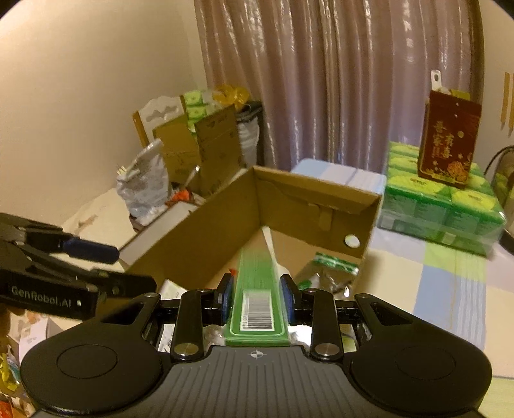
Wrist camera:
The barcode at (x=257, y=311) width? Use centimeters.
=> 1.4 cm.
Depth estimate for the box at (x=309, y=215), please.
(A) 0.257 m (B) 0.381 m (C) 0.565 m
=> B
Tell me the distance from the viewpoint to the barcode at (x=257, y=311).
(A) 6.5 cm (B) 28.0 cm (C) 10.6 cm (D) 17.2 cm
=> C
